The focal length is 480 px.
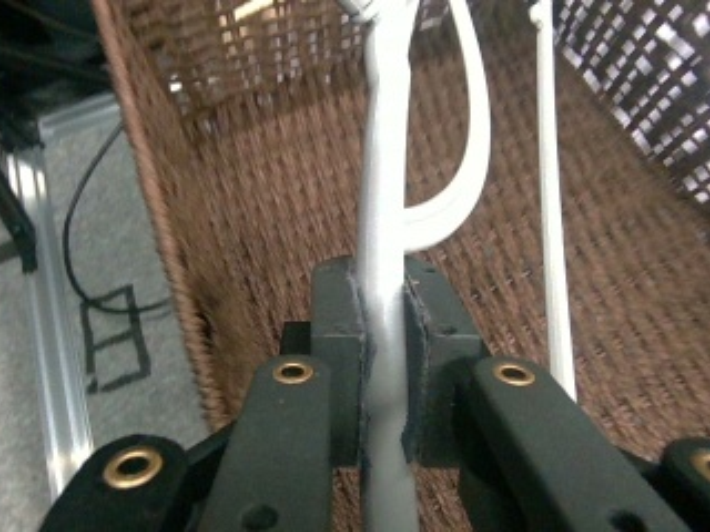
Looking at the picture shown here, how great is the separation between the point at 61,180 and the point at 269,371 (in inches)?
50.61

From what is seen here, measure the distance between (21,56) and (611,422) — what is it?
1268mm

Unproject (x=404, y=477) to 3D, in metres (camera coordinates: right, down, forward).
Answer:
(0.009, 0.037, 0.085)

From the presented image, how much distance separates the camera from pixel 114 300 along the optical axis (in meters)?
1.004

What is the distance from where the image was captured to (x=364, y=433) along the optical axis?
3.37 inches

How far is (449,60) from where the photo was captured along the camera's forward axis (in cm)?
32.0

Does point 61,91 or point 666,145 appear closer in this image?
point 666,145

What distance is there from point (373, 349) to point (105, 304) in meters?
1.061

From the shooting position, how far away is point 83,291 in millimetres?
1012

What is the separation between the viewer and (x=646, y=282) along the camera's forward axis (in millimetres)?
267

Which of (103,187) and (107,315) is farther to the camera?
(103,187)

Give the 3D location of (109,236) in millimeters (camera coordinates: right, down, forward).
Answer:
(-559, -68, 1065)

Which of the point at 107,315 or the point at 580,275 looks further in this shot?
the point at 107,315

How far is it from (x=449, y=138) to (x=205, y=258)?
17.4 cm

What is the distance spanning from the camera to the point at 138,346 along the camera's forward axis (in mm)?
965

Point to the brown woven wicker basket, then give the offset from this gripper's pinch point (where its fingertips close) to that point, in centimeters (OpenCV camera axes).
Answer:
[285,167], offset (-4.8, -6.9, 18.5)

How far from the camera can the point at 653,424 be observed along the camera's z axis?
24.2 centimetres

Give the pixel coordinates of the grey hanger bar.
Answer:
(387, 222)

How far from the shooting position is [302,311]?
0.265 m
